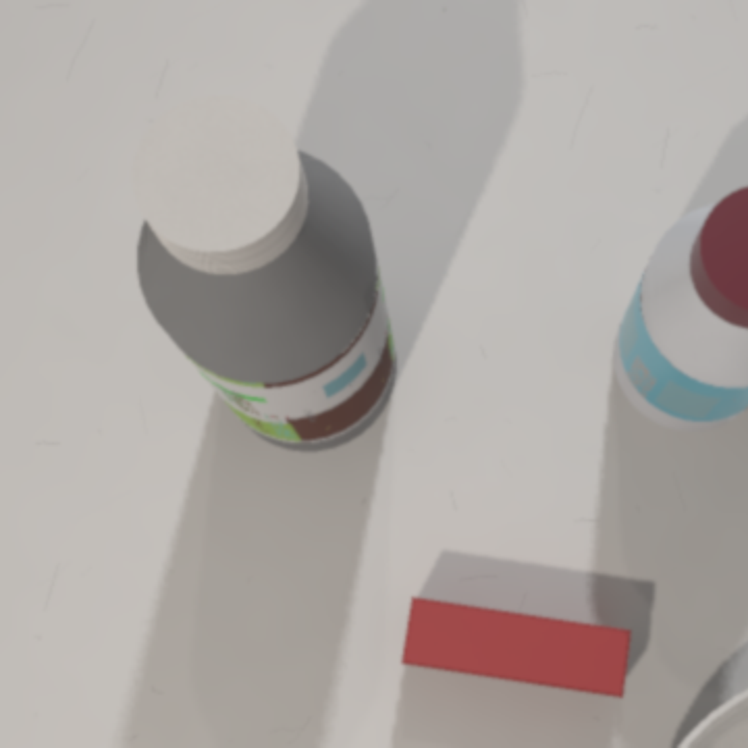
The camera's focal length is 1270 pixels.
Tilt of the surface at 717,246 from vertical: 90 degrees
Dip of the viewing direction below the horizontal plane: 76 degrees
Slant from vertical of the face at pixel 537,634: 90 degrees
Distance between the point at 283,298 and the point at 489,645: 12.4 cm
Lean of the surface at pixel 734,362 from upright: 26 degrees
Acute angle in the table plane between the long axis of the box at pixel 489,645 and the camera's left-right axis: 10 degrees
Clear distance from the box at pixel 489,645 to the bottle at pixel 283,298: 4.9 cm
